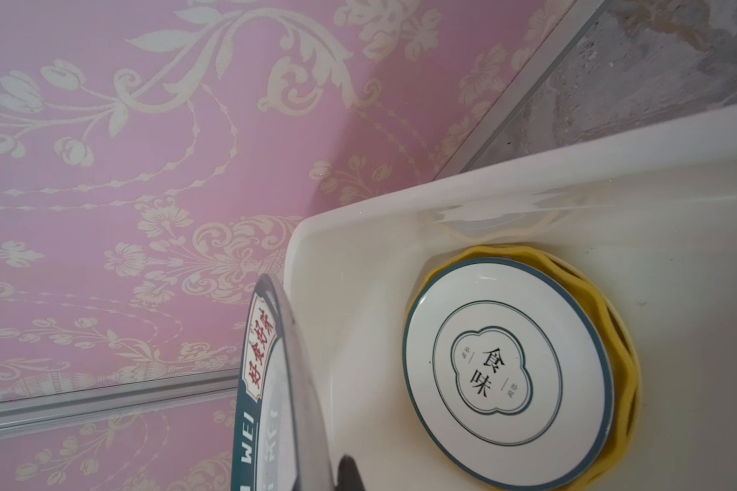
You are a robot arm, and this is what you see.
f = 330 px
If someone dragged the smaller white plate at (508, 376) to the plastic bin at (716, 162), would that drag bring the object closer to the camera or farther from it?
Closer.

With the wrist camera held in place, toward which side should the plastic bin at (716, 162) be moved to centre it horizontally in the image?
Left.

Is the smaller white plate at (508, 376) over 40 centimetres across?
No.

which way does the plastic bin at (716, 162) move in the image to get to the smaller white plate at (508, 376), up or down?
Down.

Which way should someone move the smaller white plate at (508, 376) so it appears centred left-to-right in the photo, with the camera unchanged?
Left.

